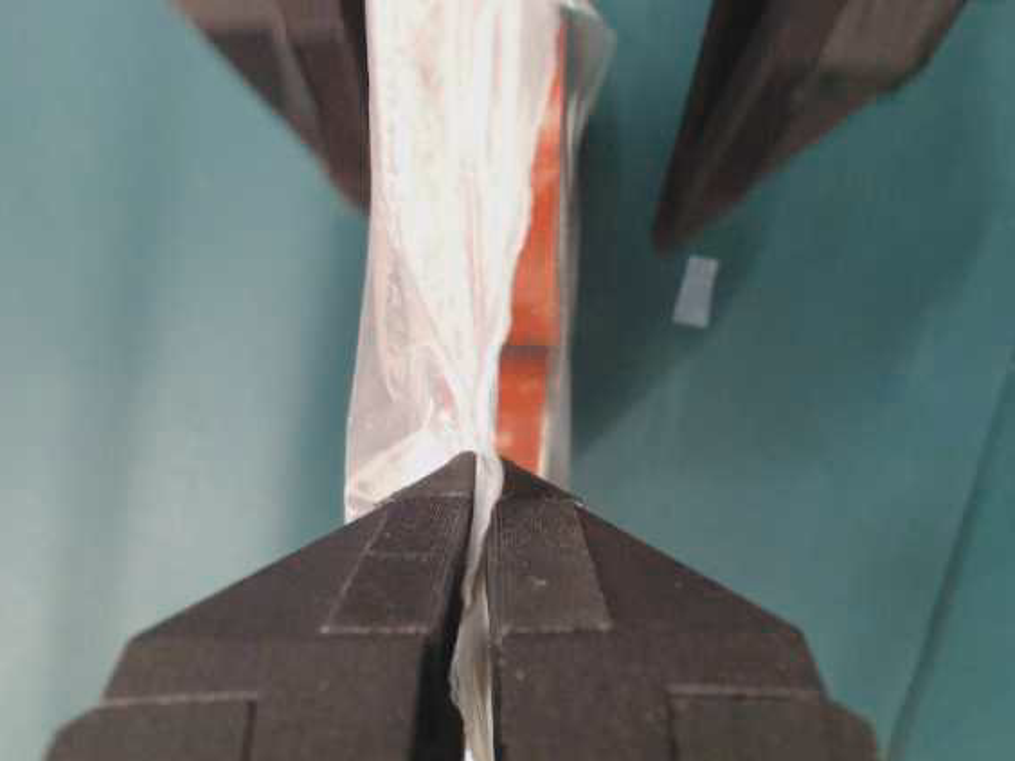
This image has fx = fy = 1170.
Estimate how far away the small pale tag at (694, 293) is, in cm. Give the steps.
Physical size: about 1.9 cm
Edge pixels: (689, 328), (701, 255)
Size in pixels = sqrt((701 - 689)^2 + (328 - 255)^2) = 74 px
Distance = focal length * physical size / size in pixels = 1170 * 1.9 / 74 = 30.0 cm
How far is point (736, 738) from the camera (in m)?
0.078
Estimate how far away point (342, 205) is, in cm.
30.6
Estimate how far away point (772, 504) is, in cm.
32.4
